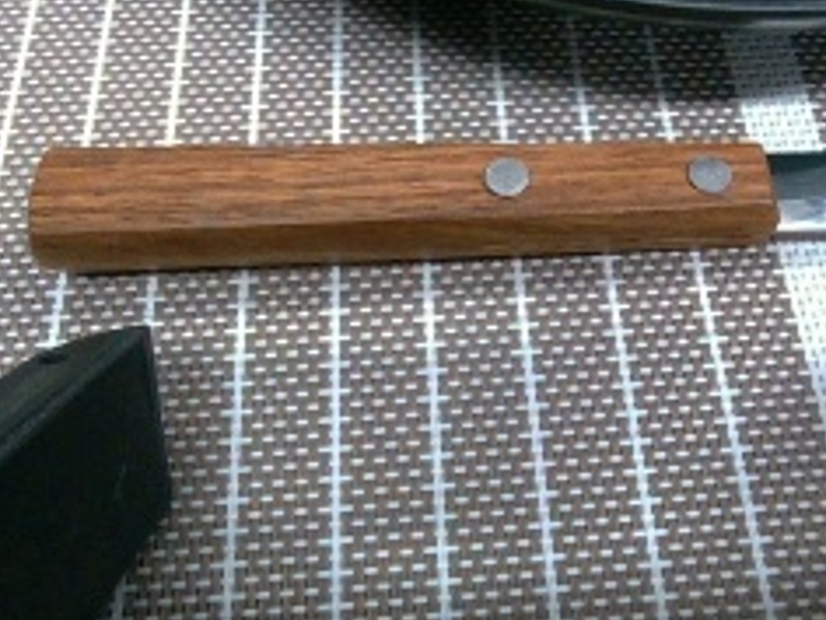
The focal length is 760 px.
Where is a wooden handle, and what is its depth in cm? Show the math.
Location: (173, 204)
Opposite edges: (29, 210), (771, 202)
Size in the image = sqrt((771 - 29)**2 + (210 - 202)**2) = 742 px
True size ~ 9.6 cm
Distance = focal length * true size / size in the image = 760 * 9.6 / 742 = 9.8 cm
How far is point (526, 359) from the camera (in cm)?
10.2
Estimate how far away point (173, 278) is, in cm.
10.6
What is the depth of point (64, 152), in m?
0.10
